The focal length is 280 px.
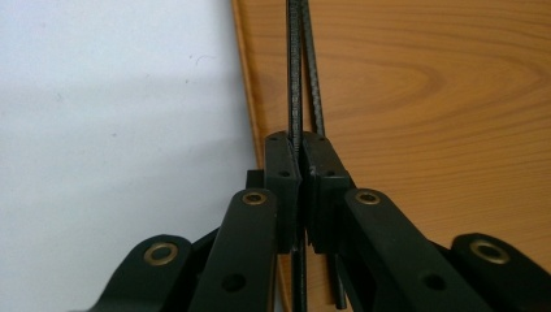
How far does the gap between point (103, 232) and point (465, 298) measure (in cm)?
11.2

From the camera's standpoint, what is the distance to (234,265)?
0.168 feet

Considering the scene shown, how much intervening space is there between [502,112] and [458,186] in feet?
0.207

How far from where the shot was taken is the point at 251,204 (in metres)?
0.069

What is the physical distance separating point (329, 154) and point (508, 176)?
0.133 meters

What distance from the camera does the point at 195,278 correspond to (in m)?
0.061

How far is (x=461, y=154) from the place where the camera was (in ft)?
0.503

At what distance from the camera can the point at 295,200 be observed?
0.078 m

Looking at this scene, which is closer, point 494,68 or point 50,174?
point 50,174

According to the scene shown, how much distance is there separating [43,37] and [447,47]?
0.208 metres

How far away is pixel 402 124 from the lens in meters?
0.147

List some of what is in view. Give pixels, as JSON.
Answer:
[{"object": "black chopstick", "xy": [295, 64]}]

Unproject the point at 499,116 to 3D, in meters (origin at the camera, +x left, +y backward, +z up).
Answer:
(-0.134, -0.168, 0.024)

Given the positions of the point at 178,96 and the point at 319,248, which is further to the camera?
the point at 178,96

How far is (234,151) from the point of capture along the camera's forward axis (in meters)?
0.131

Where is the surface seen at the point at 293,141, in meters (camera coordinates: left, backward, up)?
(-0.006, -0.102, 0.005)

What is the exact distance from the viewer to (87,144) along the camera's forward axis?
0.110 metres

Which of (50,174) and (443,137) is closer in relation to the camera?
(50,174)
